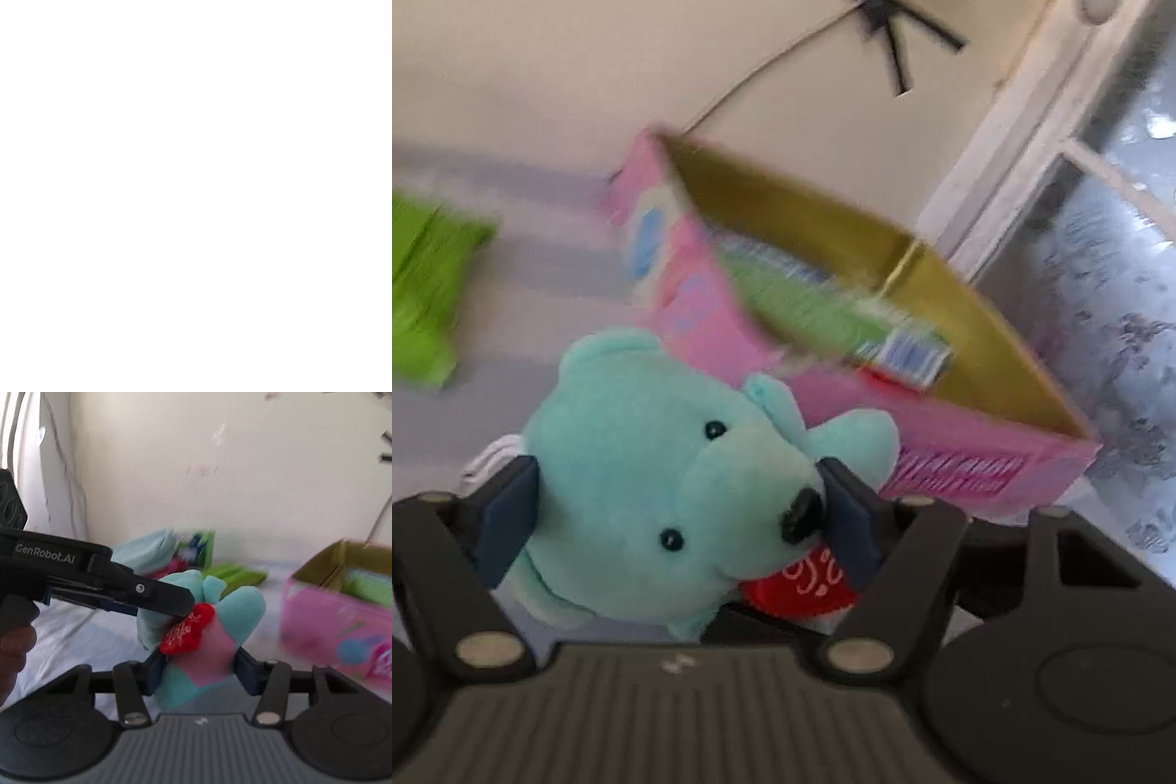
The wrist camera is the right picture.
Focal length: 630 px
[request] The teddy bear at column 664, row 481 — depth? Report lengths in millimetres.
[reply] 123 millimetres
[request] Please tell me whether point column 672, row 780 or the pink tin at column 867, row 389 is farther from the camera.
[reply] The pink tin at column 867, row 389
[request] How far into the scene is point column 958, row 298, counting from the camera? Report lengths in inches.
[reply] 22.3 inches
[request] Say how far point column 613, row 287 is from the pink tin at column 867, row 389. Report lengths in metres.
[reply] 0.176 metres
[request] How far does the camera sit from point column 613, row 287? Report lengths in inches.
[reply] 14.3 inches
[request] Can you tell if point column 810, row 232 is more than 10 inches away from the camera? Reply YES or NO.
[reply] YES
